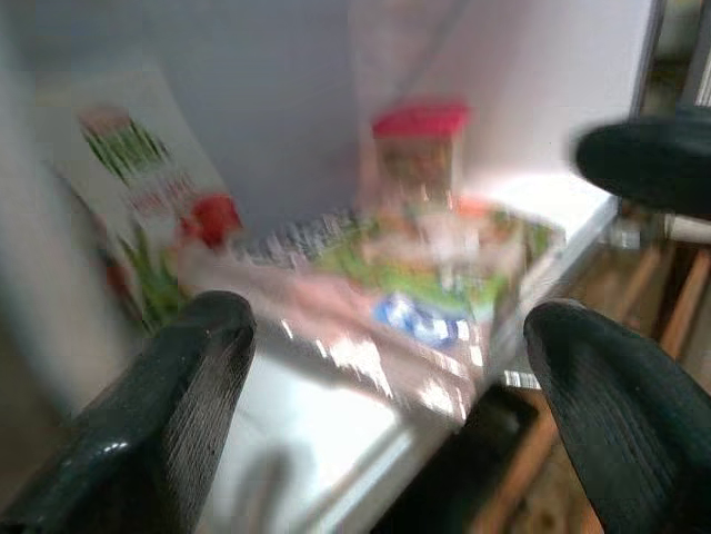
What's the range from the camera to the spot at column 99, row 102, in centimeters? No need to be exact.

I'd say 21 cm.

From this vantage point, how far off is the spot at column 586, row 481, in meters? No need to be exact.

0.08 m, roughly.

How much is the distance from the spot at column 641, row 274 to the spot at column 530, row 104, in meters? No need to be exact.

Best guess: 0.16 m.

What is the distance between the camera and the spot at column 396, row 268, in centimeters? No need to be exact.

It's 22 cm away.

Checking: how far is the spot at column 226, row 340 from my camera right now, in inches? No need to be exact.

Roughly 3 in from the viewpoint.

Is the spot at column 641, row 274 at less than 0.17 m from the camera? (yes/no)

no

